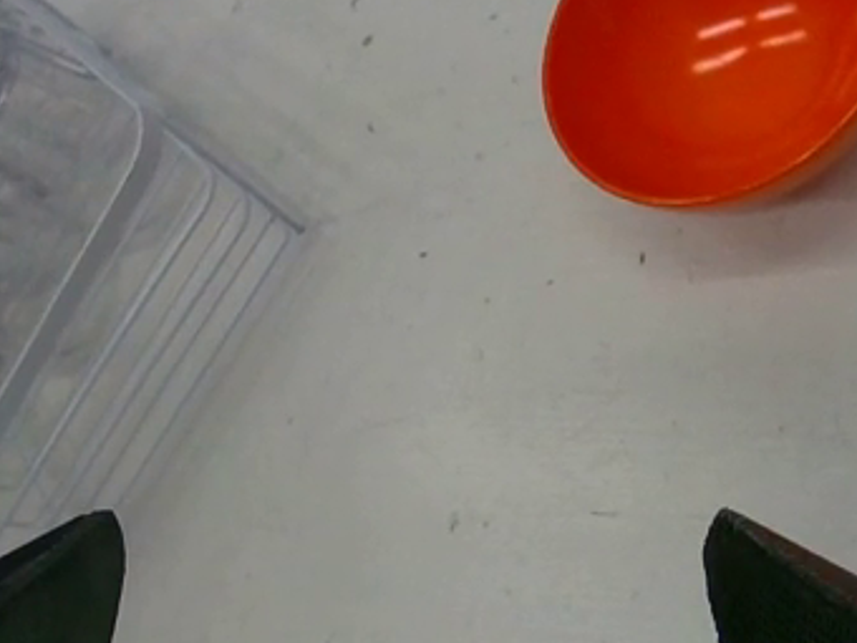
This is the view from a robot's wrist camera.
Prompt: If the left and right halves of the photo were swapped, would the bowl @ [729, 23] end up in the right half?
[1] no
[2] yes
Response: 1

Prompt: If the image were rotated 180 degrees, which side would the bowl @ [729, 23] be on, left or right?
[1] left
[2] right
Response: 1

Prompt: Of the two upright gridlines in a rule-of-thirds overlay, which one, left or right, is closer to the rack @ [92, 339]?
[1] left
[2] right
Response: 1

